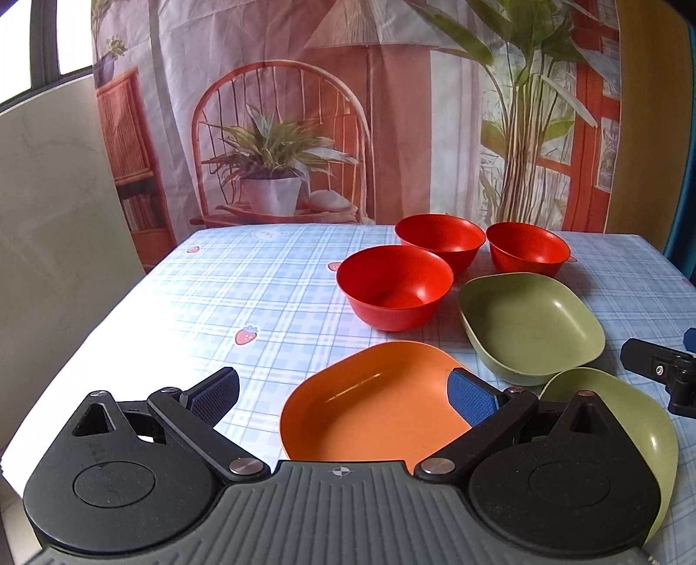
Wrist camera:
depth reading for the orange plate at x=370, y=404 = 0.24 m
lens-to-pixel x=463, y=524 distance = 0.04 m
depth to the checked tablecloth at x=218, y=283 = 0.42 m
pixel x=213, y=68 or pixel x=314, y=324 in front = pixel x=314, y=324
